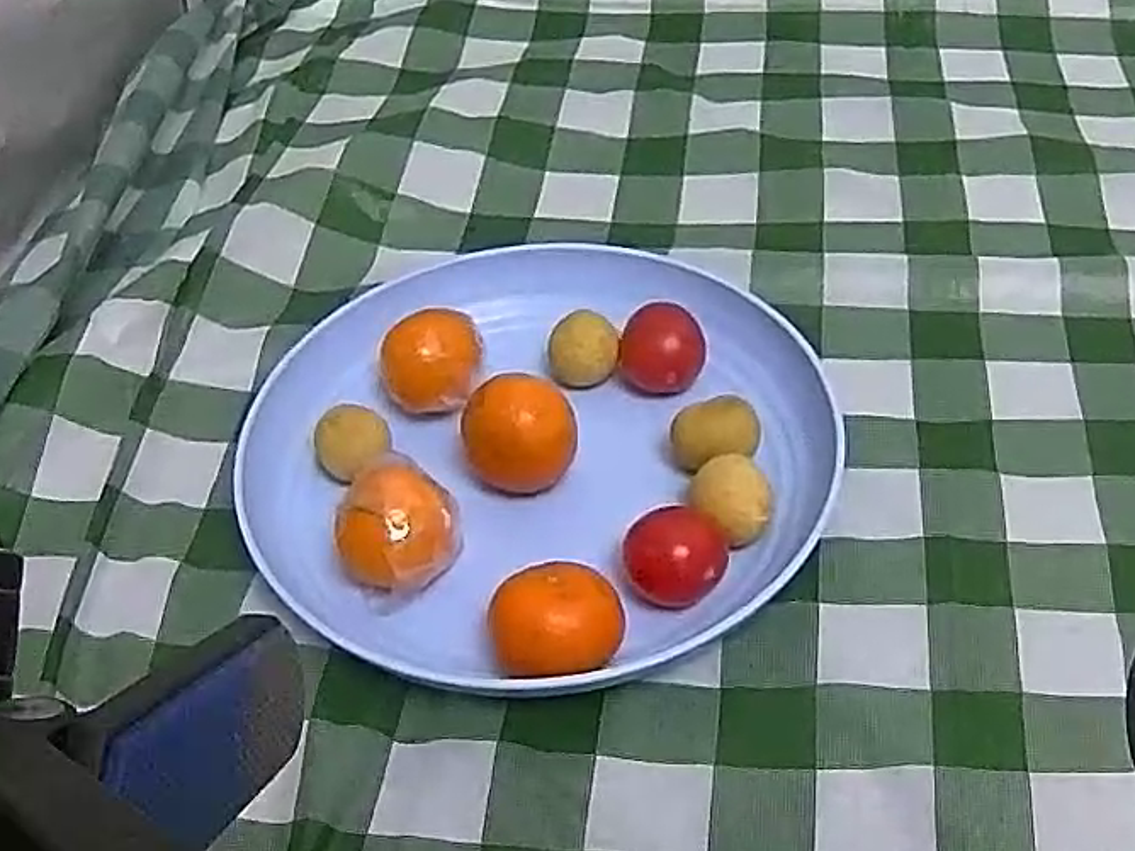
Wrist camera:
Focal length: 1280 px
If the red tomato-like fruit seen at (675, 557) were picked up and set down at the light blue plate seen at (430, 634), it would have traveled across the image to the left.
To get the light blue plate seen at (430, 634) to the position of the orange seen at (553, 619), move it in camera terms 40 millimetres to the right, 11 millimetres up and 21 millimetres back.
